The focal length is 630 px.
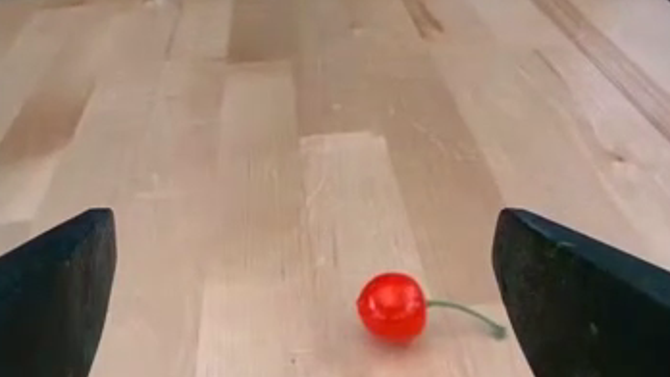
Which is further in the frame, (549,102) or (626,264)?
(549,102)

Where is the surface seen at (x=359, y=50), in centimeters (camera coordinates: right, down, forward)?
(1.6, -9.7, 44.1)

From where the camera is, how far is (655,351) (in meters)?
0.075

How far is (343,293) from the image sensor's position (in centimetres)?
26.7

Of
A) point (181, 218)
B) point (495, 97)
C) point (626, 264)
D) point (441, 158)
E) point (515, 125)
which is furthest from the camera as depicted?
point (495, 97)

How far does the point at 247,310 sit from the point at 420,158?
0.429ft

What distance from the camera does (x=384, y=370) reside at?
23.8cm

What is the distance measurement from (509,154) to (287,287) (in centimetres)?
14.3

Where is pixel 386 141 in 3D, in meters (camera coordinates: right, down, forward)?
(0.027, -0.027, 0.353)

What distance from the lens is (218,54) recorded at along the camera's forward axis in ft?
1.463

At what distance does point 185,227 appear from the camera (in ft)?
0.985

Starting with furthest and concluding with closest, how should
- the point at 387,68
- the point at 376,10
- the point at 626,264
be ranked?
the point at 376,10 → the point at 387,68 → the point at 626,264

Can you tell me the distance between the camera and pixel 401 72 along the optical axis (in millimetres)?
415

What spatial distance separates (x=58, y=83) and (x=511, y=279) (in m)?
0.405

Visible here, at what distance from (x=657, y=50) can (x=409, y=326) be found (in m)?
0.292

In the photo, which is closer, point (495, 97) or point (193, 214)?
point (193, 214)

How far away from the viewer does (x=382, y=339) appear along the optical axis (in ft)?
0.815

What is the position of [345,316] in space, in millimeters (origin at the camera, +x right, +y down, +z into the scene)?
(3, 51, 257)

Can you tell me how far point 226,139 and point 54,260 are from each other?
285mm

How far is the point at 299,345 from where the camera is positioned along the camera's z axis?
0.246 m

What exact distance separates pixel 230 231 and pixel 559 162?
16.9 cm

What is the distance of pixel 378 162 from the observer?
0.337 m

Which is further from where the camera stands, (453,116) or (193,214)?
(453,116)
